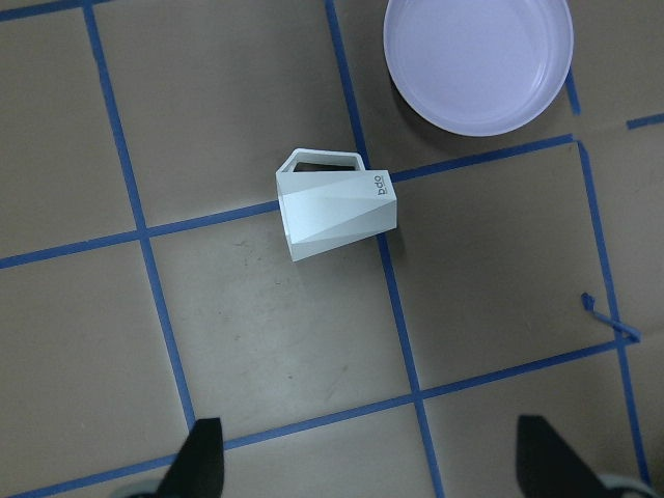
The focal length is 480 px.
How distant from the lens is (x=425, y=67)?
0.502 m

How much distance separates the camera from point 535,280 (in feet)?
1.746

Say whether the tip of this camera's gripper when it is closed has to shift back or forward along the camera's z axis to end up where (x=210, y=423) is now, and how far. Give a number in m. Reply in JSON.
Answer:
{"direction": "back", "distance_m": 0.022}

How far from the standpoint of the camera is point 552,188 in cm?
52.8

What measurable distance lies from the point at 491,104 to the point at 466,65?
0.048m

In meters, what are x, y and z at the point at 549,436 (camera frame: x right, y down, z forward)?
(0.058, 0.051, 0.130)

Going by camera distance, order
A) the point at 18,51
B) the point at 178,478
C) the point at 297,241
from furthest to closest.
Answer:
the point at 18,51, the point at 297,241, the point at 178,478

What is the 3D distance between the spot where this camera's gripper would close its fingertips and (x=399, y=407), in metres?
0.389

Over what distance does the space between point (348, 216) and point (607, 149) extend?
314 millimetres

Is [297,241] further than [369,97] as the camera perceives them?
No

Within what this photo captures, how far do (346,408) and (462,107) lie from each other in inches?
13.62

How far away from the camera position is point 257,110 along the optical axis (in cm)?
49.6

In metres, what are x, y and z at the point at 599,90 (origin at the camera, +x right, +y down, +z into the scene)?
(0.289, -0.173, 0.526)

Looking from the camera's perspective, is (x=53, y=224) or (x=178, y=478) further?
(x=53, y=224)

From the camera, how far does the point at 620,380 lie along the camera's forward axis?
0.548 meters

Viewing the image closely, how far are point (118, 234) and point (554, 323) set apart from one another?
479mm

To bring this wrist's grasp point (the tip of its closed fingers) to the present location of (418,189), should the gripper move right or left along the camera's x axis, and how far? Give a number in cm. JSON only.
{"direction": "right", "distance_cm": 7.6}

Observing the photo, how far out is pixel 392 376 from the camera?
1.720 ft

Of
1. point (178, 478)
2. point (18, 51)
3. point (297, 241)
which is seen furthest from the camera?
point (18, 51)

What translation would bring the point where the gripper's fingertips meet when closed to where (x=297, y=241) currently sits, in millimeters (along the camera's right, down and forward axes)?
(-47, -65, 273)

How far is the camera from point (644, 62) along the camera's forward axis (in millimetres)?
529

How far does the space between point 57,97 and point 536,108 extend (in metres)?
0.488

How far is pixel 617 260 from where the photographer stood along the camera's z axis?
0.540 metres

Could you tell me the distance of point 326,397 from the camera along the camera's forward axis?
519 millimetres

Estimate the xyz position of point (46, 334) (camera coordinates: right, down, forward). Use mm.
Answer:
(-297, 88, 489)

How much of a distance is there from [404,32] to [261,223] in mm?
246

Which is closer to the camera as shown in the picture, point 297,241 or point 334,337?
point 297,241
